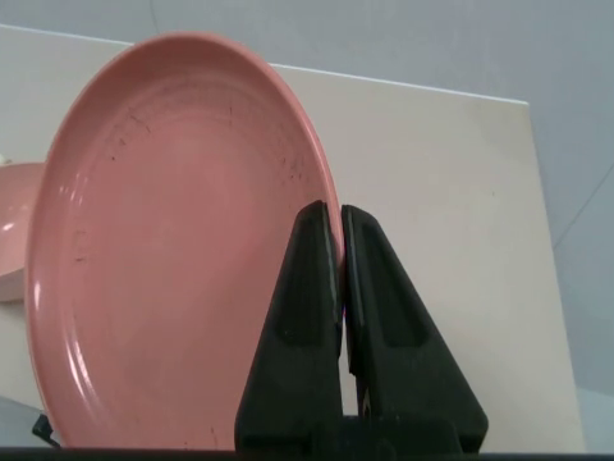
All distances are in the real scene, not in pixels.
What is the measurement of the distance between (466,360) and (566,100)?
0.430 meters

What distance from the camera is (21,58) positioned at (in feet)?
2.367

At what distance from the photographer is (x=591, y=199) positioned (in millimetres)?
692

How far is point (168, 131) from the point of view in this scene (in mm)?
177

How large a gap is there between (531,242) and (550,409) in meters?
0.200

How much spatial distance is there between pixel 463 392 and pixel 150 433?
13.8cm

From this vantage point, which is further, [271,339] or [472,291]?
[472,291]

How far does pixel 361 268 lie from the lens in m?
0.096

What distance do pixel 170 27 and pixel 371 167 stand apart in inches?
16.03

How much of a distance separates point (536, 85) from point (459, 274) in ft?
1.071

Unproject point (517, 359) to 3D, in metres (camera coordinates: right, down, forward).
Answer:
(0.193, 0.118, 0.383)

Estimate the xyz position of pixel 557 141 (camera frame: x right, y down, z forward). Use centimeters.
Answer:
(38.3, -13.7, 63.8)

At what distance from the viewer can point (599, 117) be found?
594mm

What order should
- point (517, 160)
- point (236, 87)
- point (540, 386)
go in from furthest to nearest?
point (517, 160) → point (540, 386) → point (236, 87)

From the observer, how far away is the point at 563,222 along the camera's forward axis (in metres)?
0.741

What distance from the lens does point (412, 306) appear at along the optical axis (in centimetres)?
8.7

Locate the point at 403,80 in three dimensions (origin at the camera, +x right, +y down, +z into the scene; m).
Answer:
(0.146, -0.228, 0.632)

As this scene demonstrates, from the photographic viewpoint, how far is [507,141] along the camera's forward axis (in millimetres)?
578

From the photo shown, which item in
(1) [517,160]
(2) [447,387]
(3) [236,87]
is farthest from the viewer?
(1) [517,160]

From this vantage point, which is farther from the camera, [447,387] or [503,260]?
[503,260]

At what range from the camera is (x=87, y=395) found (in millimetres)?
177

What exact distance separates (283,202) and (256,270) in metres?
0.027

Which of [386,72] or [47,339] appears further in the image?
[386,72]
